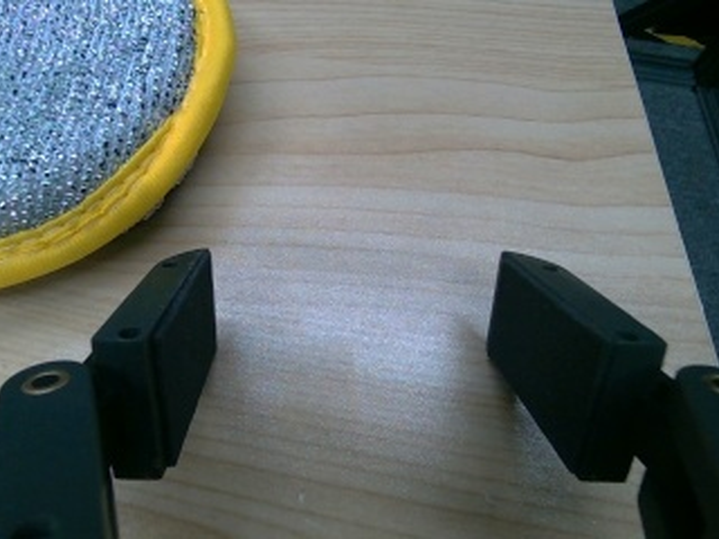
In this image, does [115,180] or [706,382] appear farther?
[115,180]

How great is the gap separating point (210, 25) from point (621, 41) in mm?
133

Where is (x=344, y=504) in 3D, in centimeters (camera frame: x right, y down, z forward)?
(-0.3, 4.7, 9.8)

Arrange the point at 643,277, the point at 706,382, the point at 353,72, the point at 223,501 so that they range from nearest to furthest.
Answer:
the point at 706,382 → the point at 223,501 → the point at 643,277 → the point at 353,72

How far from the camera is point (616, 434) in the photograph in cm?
7.1

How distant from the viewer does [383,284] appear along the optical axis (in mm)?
120

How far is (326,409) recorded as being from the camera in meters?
0.105

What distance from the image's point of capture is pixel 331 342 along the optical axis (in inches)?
4.42

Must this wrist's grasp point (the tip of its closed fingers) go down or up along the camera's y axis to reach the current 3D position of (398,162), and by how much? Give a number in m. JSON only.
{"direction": "up", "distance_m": 0.036}

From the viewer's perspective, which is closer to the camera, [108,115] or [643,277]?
[108,115]

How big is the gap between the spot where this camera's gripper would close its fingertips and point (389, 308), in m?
0.010

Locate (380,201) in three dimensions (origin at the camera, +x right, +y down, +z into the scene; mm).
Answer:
(5, -18, 130)

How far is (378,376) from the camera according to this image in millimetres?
110

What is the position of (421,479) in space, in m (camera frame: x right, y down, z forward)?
(0.012, 0.043, 0.101)

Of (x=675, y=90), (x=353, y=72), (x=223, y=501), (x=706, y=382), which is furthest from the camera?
(x=675, y=90)

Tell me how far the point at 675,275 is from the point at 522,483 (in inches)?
2.58

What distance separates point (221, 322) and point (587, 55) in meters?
0.142

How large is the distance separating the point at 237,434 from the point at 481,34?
144 millimetres

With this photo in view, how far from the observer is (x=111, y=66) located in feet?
0.359

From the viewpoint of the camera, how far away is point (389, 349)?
0.113m

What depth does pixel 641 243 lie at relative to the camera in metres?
0.131

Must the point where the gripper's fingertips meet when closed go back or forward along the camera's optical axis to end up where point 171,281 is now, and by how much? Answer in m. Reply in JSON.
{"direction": "back", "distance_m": 0.035}

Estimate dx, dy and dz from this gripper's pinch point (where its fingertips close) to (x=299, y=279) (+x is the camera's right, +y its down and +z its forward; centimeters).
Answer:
(-1.3, -0.4, 0.5)

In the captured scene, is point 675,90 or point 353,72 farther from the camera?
point 675,90

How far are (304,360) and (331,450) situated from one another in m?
0.020

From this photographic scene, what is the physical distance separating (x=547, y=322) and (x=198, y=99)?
8.5cm

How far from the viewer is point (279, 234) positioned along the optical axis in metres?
0.123
